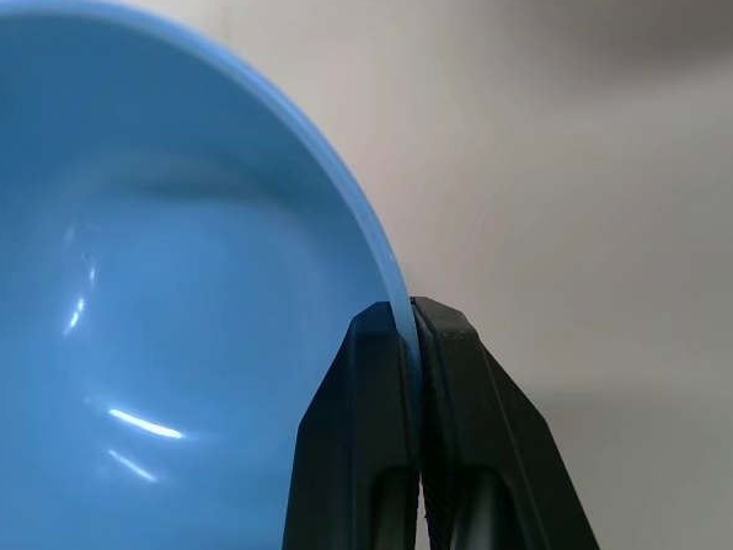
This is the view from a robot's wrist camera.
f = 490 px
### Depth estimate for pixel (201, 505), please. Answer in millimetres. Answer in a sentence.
From the viewpoint of this photo, pixel (201, 505) is 136 millimetres away.

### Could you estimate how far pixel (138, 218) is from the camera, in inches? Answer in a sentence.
Pixel (138, 218) has a depth from the camera of 5.0 inches.

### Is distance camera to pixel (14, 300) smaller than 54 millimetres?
No

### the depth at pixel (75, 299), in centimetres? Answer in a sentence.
Pixel (75, 299) appears at a camera distance of 13.8 centimetres.

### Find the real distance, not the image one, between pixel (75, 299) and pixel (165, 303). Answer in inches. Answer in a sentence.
The real-world distance between pixel (75, 299) and pixel (165, 303) is approximately 1.1 inches.

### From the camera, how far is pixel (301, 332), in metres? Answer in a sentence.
Along the camera's viewing axis, pixel (301, 332) is 0.123 metres out.

